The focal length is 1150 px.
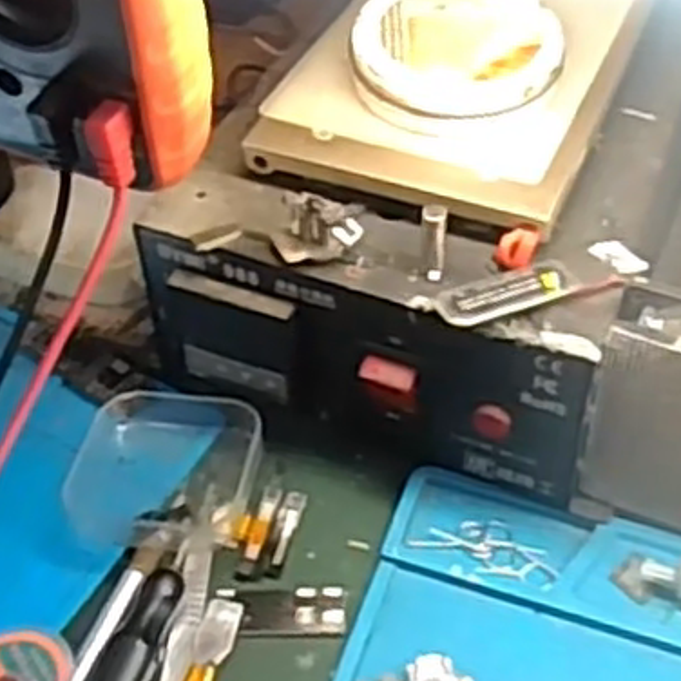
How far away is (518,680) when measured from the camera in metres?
0.374

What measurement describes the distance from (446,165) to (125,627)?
0.601ft

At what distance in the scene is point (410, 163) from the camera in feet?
1.288

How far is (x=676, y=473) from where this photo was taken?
1.263 ft

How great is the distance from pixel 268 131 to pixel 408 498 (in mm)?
139

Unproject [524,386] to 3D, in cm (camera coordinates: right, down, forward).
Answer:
(5.8, 1.4, 37.1)

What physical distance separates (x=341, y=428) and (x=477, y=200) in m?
0.103

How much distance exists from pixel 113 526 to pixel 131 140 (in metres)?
0.156

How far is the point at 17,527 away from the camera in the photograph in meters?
0.420

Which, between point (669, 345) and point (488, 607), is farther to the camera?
point (488, 607)

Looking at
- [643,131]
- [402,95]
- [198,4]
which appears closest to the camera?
[198,4]

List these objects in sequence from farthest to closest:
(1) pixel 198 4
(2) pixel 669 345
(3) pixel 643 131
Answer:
1. (3) pixel 643 131
2. (2) pixel 669 345
3. (1) pixel 198 4

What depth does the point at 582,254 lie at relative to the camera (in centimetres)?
37.8

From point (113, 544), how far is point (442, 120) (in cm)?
18.6

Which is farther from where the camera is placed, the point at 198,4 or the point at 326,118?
the point at 326,118

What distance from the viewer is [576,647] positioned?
38.1 cm

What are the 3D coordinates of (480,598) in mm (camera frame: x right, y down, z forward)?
(46, 83, 391)

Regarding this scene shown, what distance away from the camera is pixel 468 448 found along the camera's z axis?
1.343 feet

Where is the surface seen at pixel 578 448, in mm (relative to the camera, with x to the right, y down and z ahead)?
(79, 35, 391)

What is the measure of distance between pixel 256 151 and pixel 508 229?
3.64 inches

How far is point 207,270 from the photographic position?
39.8cm

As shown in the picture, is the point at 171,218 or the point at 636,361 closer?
the point at 636,361

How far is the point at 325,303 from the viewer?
15.17 inches
